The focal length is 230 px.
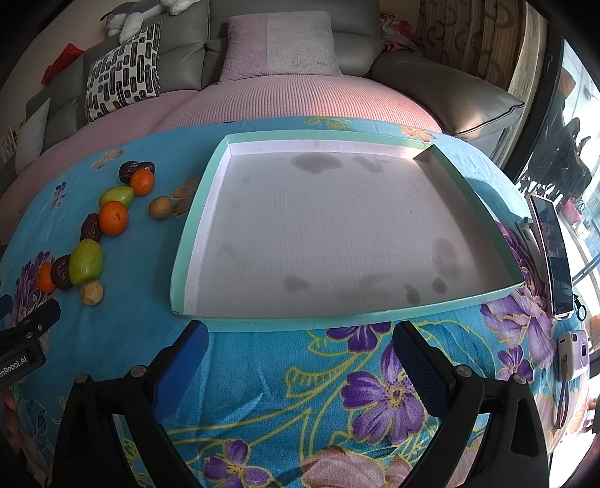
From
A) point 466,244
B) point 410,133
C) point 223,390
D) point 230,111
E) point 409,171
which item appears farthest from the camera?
point 230,111

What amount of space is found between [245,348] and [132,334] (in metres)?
0.095

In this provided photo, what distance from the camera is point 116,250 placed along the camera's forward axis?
0.613 feet

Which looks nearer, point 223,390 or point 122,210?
point 223,390

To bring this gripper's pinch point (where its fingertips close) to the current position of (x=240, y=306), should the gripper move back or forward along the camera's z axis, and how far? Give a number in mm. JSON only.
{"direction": "forward", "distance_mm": 31}

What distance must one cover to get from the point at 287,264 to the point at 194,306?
0.260 feet

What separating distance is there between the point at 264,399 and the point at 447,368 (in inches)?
4.24

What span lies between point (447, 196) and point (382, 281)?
0.170 m

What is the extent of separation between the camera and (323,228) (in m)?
0.202

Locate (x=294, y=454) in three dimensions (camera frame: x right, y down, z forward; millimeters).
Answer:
(-2, 119, 102)

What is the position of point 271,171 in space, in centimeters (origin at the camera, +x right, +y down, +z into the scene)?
(-3.1, -9.9, 25.1)

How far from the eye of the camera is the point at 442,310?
0.137 metres

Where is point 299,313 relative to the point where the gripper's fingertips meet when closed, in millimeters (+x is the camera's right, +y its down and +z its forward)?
(-1, 2, 28)

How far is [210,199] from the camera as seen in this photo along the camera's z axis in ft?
0.692

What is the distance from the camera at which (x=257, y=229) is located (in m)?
0.200

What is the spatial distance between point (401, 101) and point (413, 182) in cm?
39.2

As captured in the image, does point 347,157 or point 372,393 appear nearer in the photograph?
point 372,393

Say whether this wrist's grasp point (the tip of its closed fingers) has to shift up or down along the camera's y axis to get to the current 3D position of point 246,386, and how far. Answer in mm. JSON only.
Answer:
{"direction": "down", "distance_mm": 45}

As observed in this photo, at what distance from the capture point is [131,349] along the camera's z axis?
13.3cm

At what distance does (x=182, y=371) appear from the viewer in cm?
7.4

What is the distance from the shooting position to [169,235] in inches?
7.82

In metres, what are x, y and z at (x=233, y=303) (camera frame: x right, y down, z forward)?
(-0.048, 0.033, 0.161)

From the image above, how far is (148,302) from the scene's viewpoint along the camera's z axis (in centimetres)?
15.7

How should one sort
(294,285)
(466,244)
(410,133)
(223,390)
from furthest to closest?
(410,133) > (466,244) > (294,285) > (223,390)

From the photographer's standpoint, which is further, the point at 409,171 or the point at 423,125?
the point at 423,125

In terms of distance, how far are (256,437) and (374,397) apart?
7.9 centimetres

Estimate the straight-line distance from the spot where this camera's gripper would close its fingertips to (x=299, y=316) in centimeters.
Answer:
2.8
